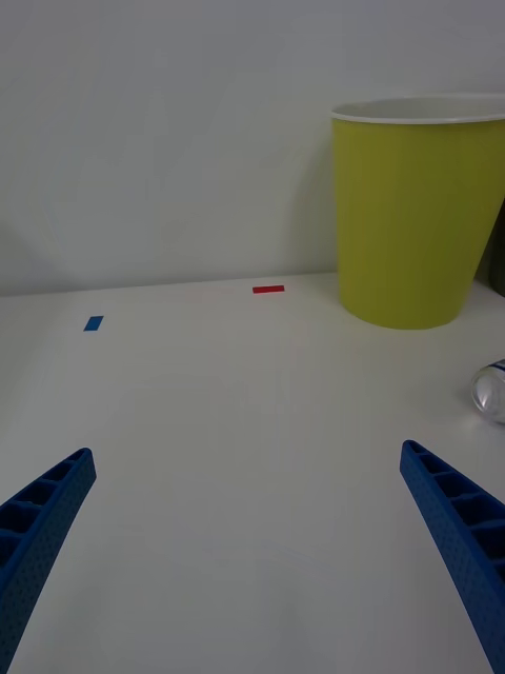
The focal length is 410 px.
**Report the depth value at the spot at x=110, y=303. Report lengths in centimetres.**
61.5 cm

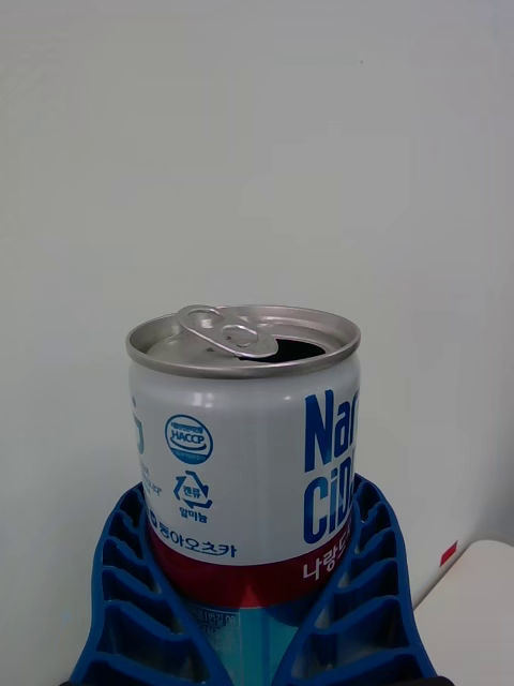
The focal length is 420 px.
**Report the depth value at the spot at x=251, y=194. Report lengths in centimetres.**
22.7 cm

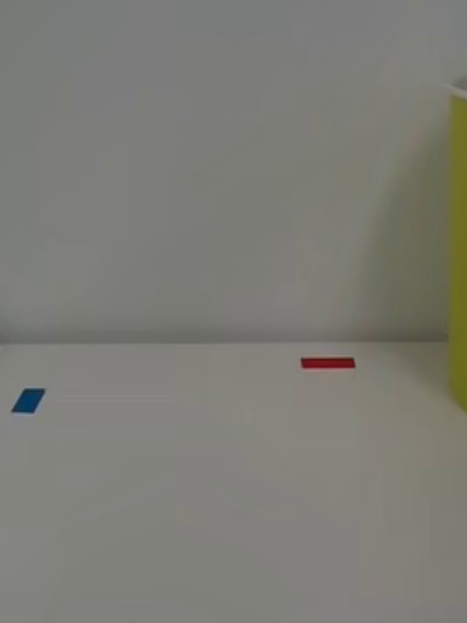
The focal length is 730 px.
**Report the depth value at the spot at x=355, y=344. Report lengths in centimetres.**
66.7 cm

